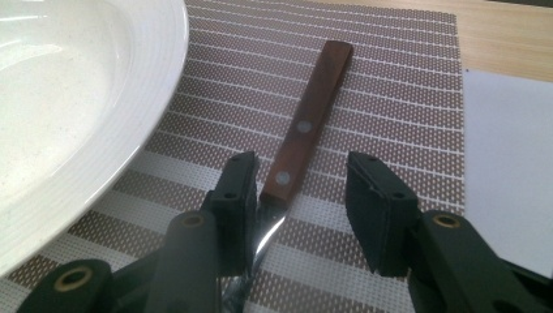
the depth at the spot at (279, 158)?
I'd say 10.2 cm.
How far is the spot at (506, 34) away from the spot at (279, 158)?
19.0 cm
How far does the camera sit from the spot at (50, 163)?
The spot at (50, 163) sits about 12.6 cm away.
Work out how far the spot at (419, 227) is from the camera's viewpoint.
Depth: 6.7 cm.
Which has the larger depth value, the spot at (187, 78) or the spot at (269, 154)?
The spot at (187, 78) sits farther back.
